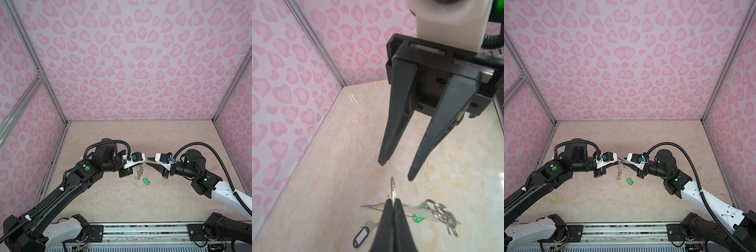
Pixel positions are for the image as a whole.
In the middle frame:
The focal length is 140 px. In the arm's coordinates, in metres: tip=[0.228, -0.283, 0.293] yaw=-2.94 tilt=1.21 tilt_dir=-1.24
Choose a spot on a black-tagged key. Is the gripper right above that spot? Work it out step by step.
Black-tagged key: at (361, 235)
Spot straight below the gripper: (433, 242)
Error right in the image ≈ -0.170 m
Error up in the image ≈ 0.018 m
Image right, in the arm's axes = (cos(yaw), sin(yaw)) = (cos(-2.94), sin(-2.94)) = (-0.980, -0.200)
Image up, in the arm's axes = (-sin(yaw), cos(yaw)) = (0.200, -0.980)
Move = error right × image right + error up × image up = -0.170 × (-0.980, -0.200) + 0.018 × (0.200, -0.980) = (0.170, 0.016) m
Goal = tip + move = (0.228, -0.283) + (0.170, 0.016) = (0.398, -0.267) m
Length of the move = √(0.170² + 0.016²) = 0.171 m
Lined up (within 0.02 m)? 0.171 ≥ 0.02, so no
